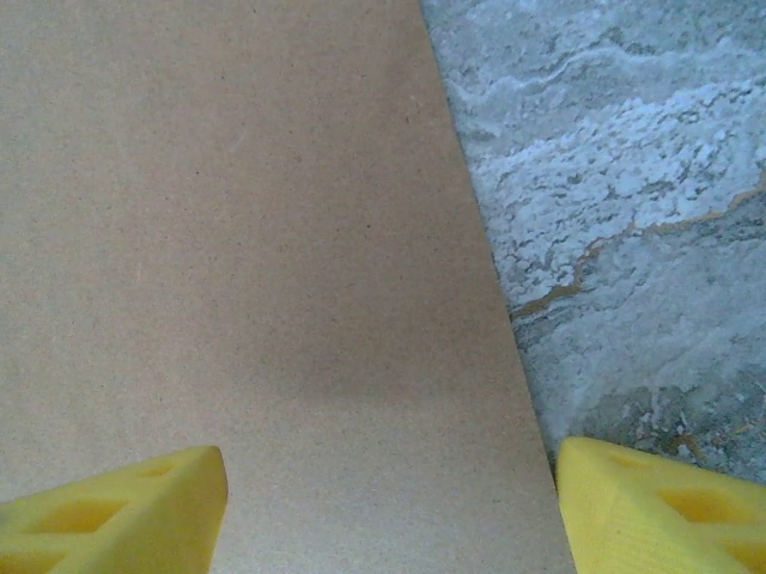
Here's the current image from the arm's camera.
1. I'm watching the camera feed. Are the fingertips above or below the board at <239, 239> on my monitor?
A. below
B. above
A. below
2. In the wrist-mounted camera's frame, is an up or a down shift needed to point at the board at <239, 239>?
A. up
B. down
A. up
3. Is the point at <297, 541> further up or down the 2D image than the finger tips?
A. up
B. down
B. down
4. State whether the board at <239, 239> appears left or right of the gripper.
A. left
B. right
A. left
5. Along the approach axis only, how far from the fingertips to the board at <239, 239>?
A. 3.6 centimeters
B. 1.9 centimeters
A. 3.6 centimeters
